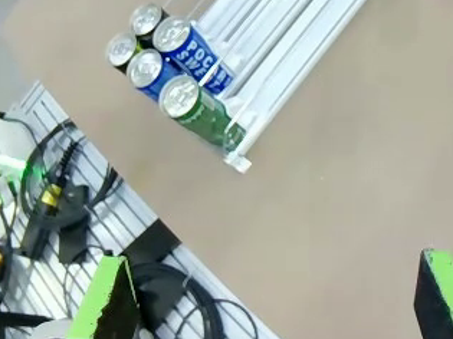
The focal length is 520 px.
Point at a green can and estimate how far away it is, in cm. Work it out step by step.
Pixel: (186, 101)
Edge pixels: (191, 130), (213, 98)
Span in the image = √((213 − 191)² + (130 − 98)²) = 39 px
Actual span ≈ 4.5 cm
Depth = focal length × actual span / span in the image = 520 × 4.5 / 39 = 60.0 cm
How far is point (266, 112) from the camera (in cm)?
69.6
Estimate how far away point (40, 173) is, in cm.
99.2
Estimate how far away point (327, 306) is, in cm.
57.6
